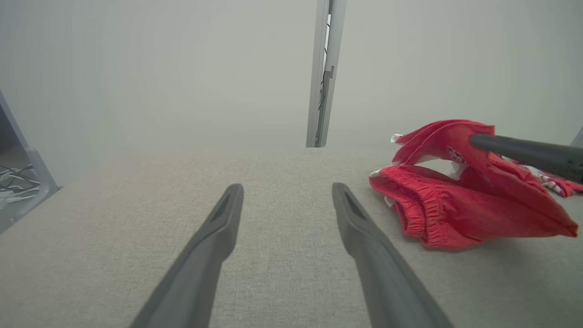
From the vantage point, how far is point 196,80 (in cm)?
64.8

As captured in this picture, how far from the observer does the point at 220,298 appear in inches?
7.44

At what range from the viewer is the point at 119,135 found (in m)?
0.720

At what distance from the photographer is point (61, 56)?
0.590 m

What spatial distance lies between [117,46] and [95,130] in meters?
0.285

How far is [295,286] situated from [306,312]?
2.3cm

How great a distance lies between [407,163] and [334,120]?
496 mm

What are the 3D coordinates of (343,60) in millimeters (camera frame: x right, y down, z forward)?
(152, -330, 651)

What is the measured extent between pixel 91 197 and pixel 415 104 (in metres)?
0.836

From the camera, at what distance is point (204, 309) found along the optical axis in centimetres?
6.1

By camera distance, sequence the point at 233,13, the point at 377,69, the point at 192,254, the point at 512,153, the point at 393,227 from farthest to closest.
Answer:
the point at 377,69 > the point at 233,13 > the point at 393,227 > the point at 512,153 > the point at 192,254

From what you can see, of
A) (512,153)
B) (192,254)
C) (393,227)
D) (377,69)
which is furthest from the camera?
(377,69)

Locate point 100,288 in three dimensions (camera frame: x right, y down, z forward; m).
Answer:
(-0.170, 0.103, 0.193)

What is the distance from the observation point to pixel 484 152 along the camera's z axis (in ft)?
0.700

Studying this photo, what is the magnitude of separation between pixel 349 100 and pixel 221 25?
420mm

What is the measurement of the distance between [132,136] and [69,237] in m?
0.586

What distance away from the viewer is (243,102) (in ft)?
2.258

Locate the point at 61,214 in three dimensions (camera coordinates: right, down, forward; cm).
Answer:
(-29.9, 5.3, 27.9)

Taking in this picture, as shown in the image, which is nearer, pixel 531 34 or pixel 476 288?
pixel 476 288

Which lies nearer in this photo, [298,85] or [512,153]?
[512,153]

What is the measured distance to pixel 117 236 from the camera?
0.795ft

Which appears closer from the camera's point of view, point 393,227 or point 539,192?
point 539,192

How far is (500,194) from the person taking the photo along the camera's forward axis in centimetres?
21.9
